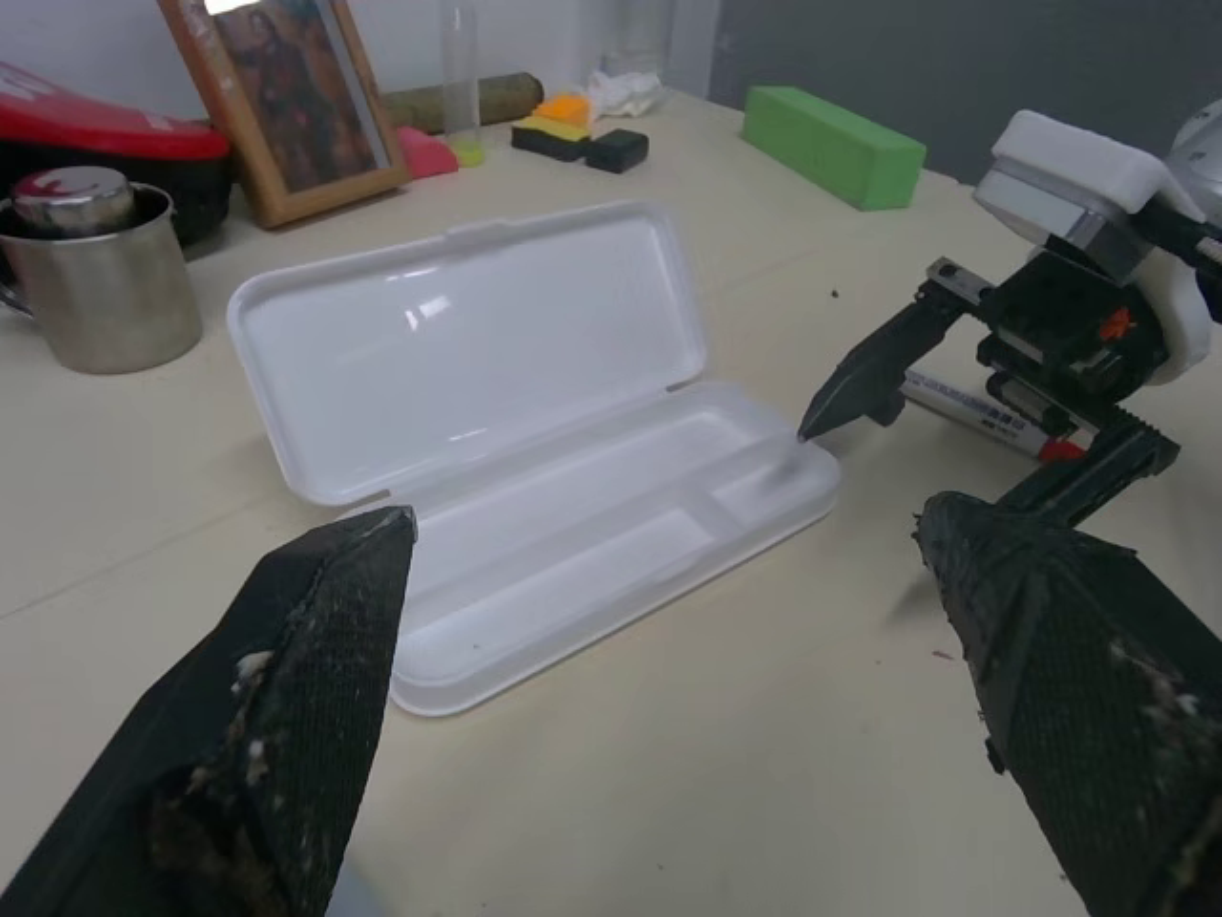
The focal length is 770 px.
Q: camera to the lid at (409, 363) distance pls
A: The depth is 307 mm.
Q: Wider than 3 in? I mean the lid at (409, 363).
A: Yes
